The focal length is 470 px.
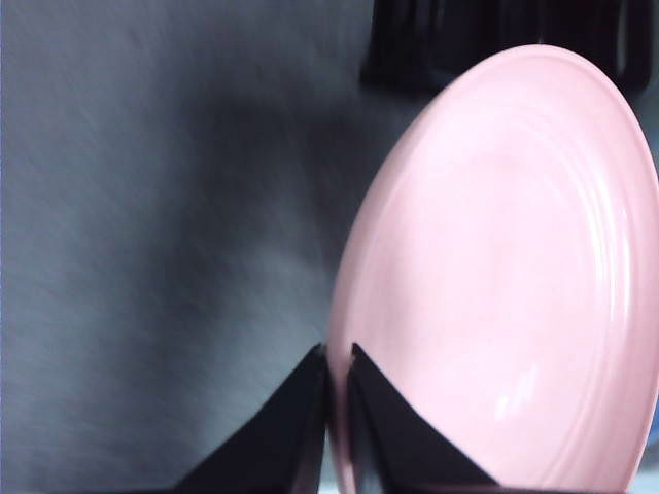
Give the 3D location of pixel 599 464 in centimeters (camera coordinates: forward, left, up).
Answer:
(21.0, -11.8, -9.8)

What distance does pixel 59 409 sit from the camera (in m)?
0.241

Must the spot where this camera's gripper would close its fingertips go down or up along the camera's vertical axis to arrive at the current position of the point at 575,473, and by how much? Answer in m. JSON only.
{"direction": "down", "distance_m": 0.069}

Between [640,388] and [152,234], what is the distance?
10.30 inches

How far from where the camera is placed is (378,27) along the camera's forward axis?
0.300 meters

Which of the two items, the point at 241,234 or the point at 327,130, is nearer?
the point at 241,234

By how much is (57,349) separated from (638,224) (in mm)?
295

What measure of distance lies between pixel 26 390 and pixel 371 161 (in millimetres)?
233

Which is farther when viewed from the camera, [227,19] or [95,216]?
[227,19]

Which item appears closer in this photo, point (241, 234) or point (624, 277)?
point (624, 277)

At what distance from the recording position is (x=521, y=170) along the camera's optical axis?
0.189 metres

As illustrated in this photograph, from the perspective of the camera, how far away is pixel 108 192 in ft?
0.844

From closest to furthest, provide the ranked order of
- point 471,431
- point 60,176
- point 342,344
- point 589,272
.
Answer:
point 342,344 < point 471,431 < point 589,272 < point 60,176

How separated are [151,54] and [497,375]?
250mm

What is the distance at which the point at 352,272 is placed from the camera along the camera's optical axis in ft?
0.347

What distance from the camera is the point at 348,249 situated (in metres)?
0.109

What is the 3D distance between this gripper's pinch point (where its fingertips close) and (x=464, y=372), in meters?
0.071

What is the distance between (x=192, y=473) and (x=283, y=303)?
0.212 m

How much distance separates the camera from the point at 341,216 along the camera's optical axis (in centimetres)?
29.9

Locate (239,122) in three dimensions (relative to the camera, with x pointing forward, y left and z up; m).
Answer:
(0.283, 0.059, 0.075)

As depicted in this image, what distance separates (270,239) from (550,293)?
0.157 m

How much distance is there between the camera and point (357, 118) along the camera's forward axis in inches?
12.11

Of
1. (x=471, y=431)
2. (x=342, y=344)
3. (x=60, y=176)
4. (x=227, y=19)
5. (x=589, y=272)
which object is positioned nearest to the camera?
(x=342, y=344)

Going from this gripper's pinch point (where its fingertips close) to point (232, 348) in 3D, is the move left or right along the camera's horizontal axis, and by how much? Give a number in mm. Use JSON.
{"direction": "left", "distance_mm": 62}

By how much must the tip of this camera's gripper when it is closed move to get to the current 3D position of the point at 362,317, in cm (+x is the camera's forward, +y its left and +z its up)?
(1.1, -0.6, 0.9)

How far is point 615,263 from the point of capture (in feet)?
0.735

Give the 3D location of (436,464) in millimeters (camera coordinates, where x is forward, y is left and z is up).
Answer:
(72, -15, -33)
